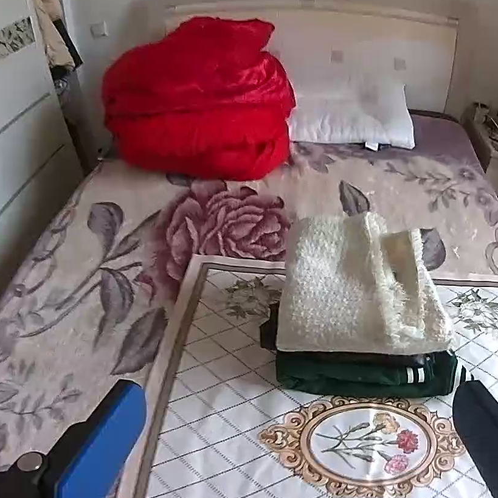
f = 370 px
Does the cream fuzzy garment at (360, 289) surpass 70 cm in width? Reply YES or NO.
NO
I want to know how far the red garment at (197, 103) is from the camera. Use centimetres.
In camera coordinates, the red garment at (197, 103) has a depth of 108.4 cm.
Please compute the straight-line distance between the red garment at (197, 103) and the white pillow at (336, 108). Use centimetres.
The straight-line distance between the red garment at (197, 103) and the white pillow at (336, 108) is 52.0 cm.
